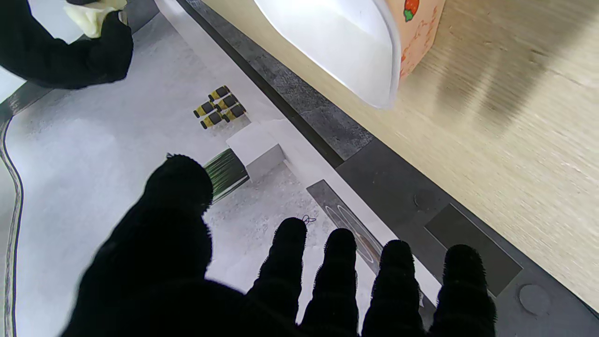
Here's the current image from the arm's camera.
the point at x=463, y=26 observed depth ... 0.159 m
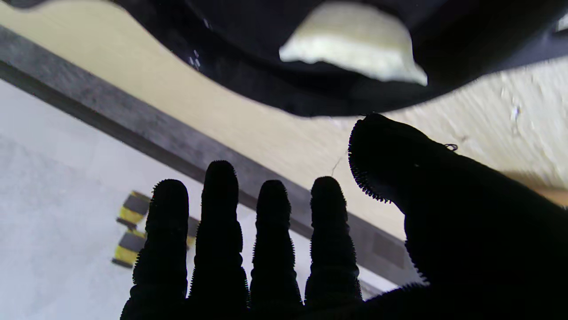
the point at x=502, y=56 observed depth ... 0.102 m
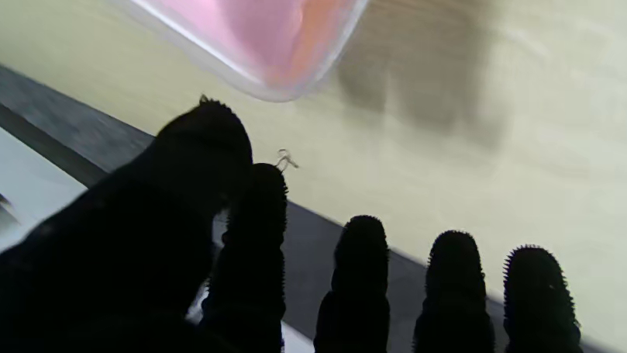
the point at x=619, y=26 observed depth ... 0.132 m
